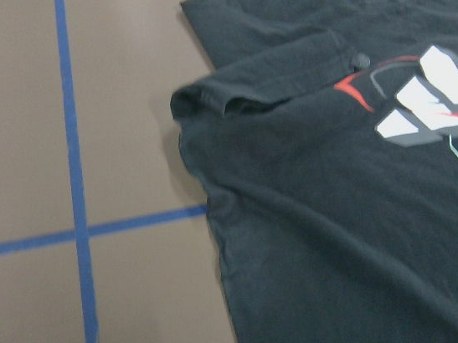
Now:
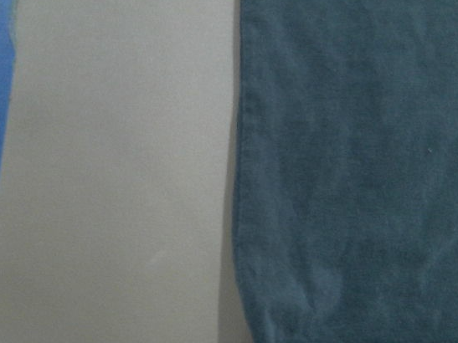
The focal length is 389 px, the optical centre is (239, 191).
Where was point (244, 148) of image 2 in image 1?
out of view
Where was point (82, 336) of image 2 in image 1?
out of view
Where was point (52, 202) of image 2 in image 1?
out of view
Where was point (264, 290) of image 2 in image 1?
out of view
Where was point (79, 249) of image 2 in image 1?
out of view
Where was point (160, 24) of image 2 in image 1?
out of view
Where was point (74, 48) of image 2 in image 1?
out of view
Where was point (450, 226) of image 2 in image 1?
out of view
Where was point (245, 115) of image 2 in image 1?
out of view
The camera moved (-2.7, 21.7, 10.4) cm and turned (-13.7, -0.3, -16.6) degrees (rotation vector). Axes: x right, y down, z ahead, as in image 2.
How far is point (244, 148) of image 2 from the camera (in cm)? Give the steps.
Match in image 1: out of view, so can't triangulate
Estimated depth ≈ 17.1 cm
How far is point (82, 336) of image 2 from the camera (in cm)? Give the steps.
Match in image 1: out of view, so can't triangulate
Estimated depth ≈ 14.8 cm
